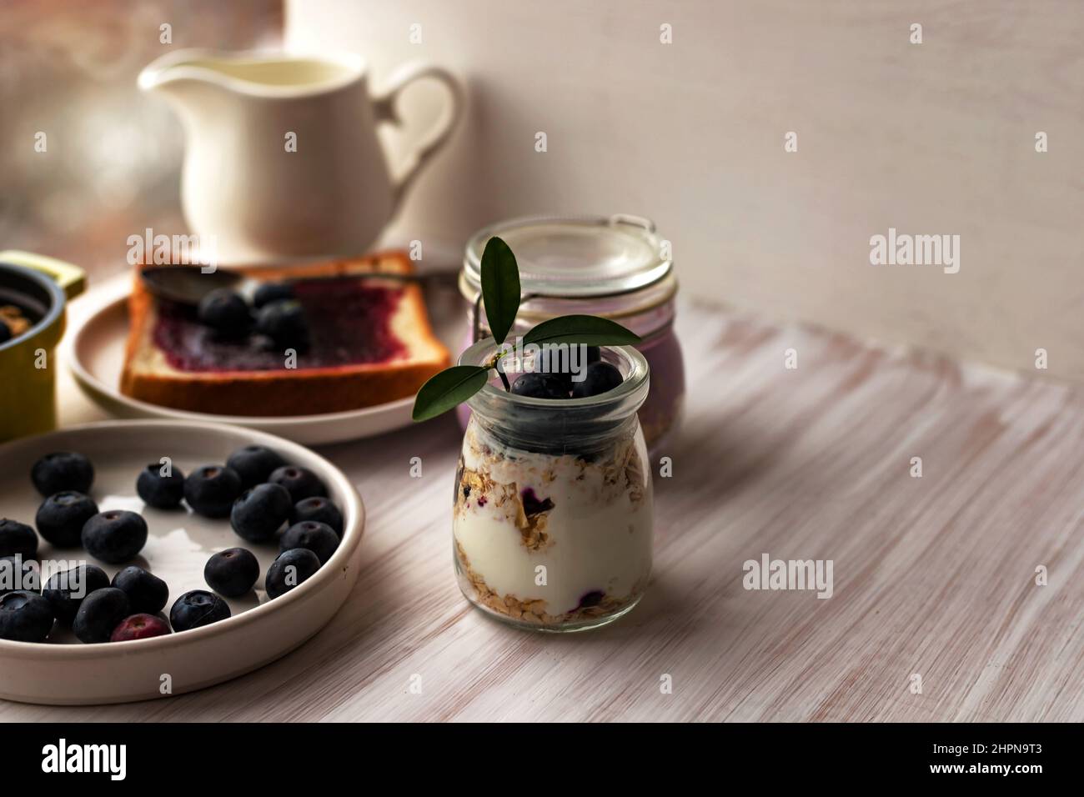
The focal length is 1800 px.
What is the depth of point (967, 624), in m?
0.537
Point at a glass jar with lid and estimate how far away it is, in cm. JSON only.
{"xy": [592, 288], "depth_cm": 57.5}
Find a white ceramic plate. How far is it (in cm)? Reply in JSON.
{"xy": [107, 367], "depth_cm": 66.2}
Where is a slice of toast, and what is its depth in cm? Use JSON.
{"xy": [318, 375], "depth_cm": 61.8}
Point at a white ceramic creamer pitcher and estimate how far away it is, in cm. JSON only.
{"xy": [288, 150], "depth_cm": 70.1}
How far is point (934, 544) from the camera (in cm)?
57.0
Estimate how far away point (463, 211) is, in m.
0.779
